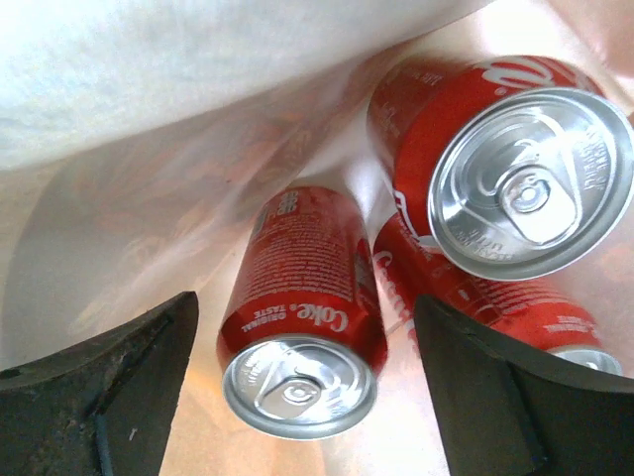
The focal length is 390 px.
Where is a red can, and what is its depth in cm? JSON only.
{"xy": [302, 344], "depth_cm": 11.5}
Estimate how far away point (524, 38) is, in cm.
17.9
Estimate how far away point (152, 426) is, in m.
0.10
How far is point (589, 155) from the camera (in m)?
0.10
